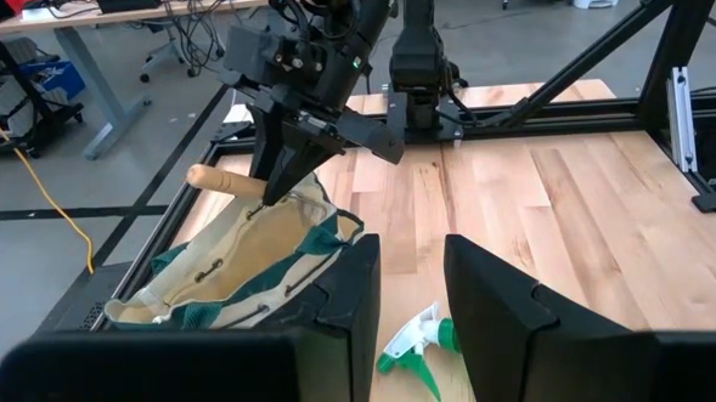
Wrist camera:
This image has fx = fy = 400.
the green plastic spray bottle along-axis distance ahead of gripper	222 mm
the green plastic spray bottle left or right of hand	Right
